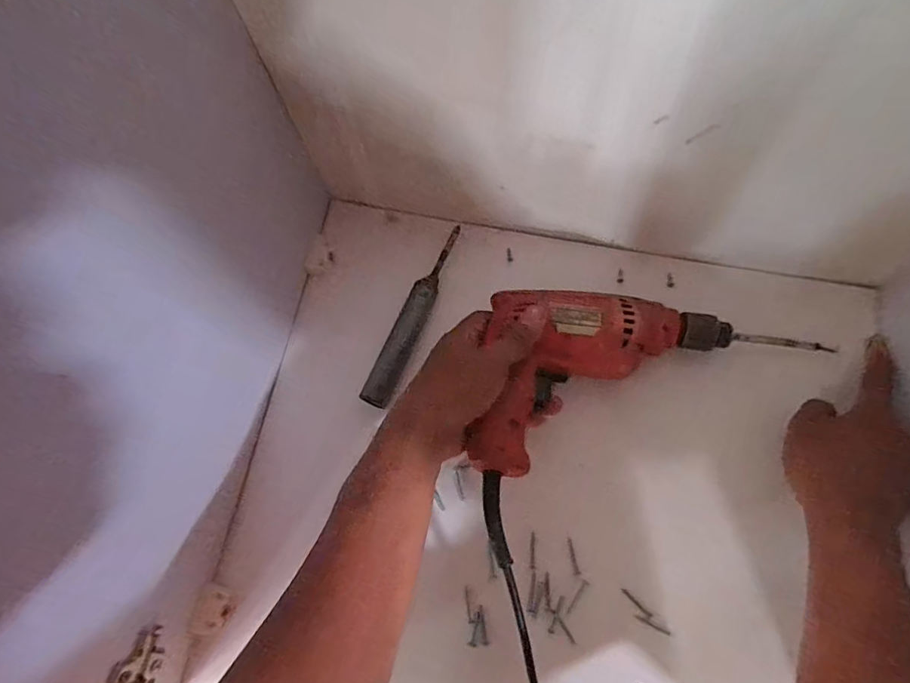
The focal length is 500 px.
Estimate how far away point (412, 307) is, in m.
0.45
